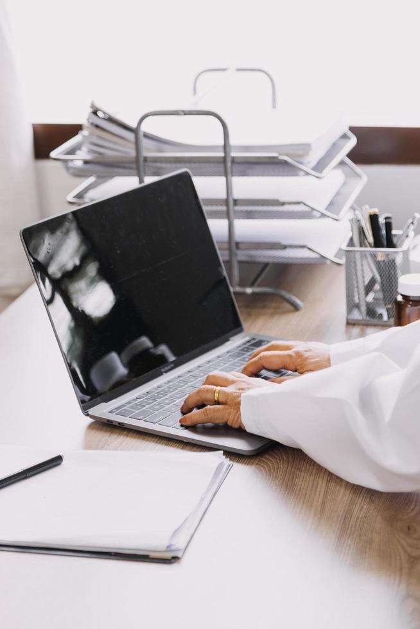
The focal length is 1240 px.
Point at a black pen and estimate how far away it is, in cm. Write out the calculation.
Position in the image: (376, 229)
Edge pixels: (372, 210), (380, 248)
Size in the image = √((380 − 372)² + (248 − 210)²) = 39 px
True size ≈ 4.6 cm
Distance = focal length × true size ÷ size in the image = 1240 × 4.6 ÷ 39 = 146.3 cm
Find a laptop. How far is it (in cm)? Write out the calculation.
Position in the image: (142, 309)
Edge pixels: (97, 201), (198, 444)
Size in the image = √((198 − 97)² + (444 − 201)²) = 263 px
True size ≈ 28.2 cm
Distance = focal length × true size ÷ size in the image = 1240 × 28.2 ÷ 263 = 133.0 cm
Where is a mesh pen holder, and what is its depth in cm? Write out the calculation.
Position in the image: (374, 281)
Edge pixels: (362, 323), (393, 231)
Size in the image = √((393 − 362)² + (323 − 231)²) = 97 px
True size ≈ 11.5 cm
Distance = focal length × true size ÷ size in the image = 1240 × 11.5 ÷ 97 = 147.0 cm
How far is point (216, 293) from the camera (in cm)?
142.4
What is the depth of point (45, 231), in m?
1.279
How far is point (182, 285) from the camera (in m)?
1.391
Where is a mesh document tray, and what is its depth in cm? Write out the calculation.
Position in the image: (199, 162)
Edge pixels: (55, 159), (350, 149)
Size in the image = √((350 − 55)² + (159 − 149)²) = 295 px
True size ≈ 37.1 cm
Distance = focal length × true size ÷ size in the image = 1240 × 37.1 ÷ 295 = 155.9 cm
